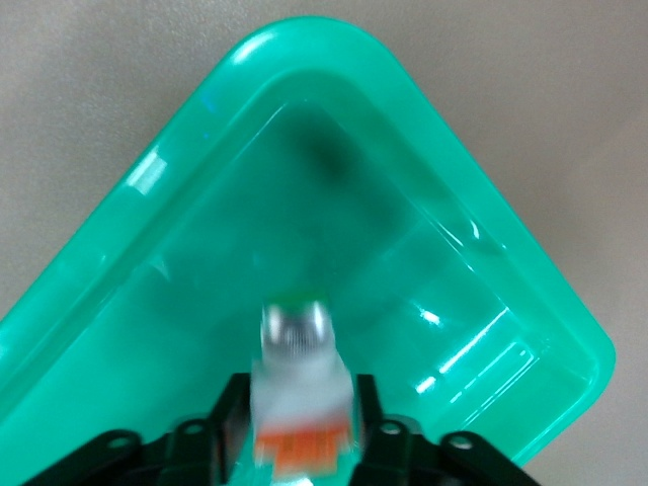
Query: What's the distance from my viewpoint to the green tray near <486, 294>? Use a full sentence.
Result: Seen from the camera, the green tray near <486, 294> lies at a depth of 213 mm.
Query: Quick one: depth of the green button near <297, 301>? Use a full sentence.
Result: The green button near <297, 301> appears at a camera distance of 158 mm.
Query: I want to know how far the spot at pixel <255, 396> is from the green button near <297, 301>. Use a full sentence.
Result: The estimated distance from the green button near <297, 301> to the spot at pixel <255, 396> is 39 mm.
Query: Camera-wise, the spot at pixel <155, 171> or the spot at pixel <180, 206>, which is closer? Use a full sentence.
Result: In the comparison between the spot at pixel <155, 171> and the spot at pixel <180, 206>, the closer to the camera is the spot at pixel <155, 171>.
Query: hey which is further back, the spot at pixel <593, 227> or the spot at pixel <255, 396>
Use a full sentence.
Result: When the spot at pixel <593, 227> and the spot at pixel <255, 396> are compared by camera distance, the farther is the spot at pixel <593, 227>.
Query: Hey, which is nearer the camera, the spot at pixel <562, 398> or the spot at pixel <185, 133>? Use a full sentence.
Result: Between the spot at pixel <185, 133> and the spot at pixel <562, 398>, the nearer to the camera turns out to be the spot at pixel <185, 133>.
